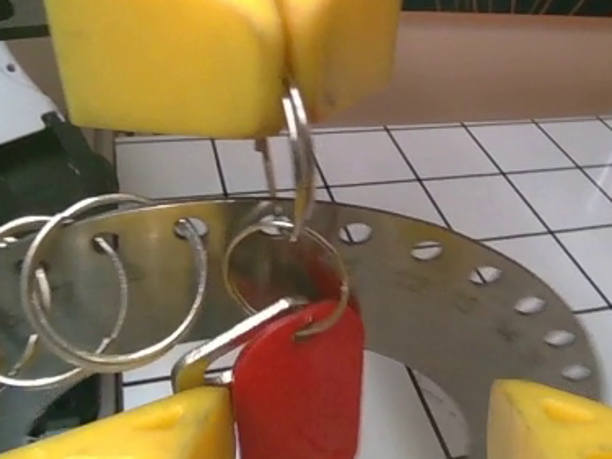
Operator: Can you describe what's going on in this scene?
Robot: Yellow gripper fingers are positioned around a curved metal plate with a row of holes along its edge. Several metal rings hang through the holes, and a red tag-like piece hangs near the middle. White tiles with dark grout lines are visible below and behind the plate.
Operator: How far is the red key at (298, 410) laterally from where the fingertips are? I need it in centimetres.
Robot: left: 0.9
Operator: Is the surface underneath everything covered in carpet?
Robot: No, it is covered in white tiles with dark lines between them.
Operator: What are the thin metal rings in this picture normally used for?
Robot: Holding keys or tags together
